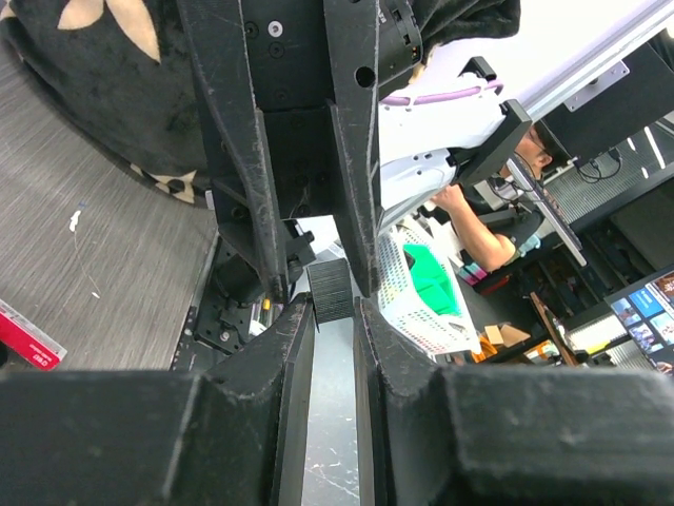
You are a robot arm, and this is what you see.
Estimate the camera's range to the spot at (430,177).
A) 18.7 in
B) 6.9 in
C) 11.3 in
D) 4.2 in
Answer:
A) 18.7 in
Say which is more distant from the camera: the spot at (395,225) or the spot at (178,410).
A) the spot at (178,410)
B) the spot at (395,225)
Answer:
B) the spot at (395,225)
The spot at (544,274) is how far from the camera?
A) 369.7 in
B) 646.7 in
C) 211.4 in
D) 1131.0 in
Answer:
C) 211.4 in
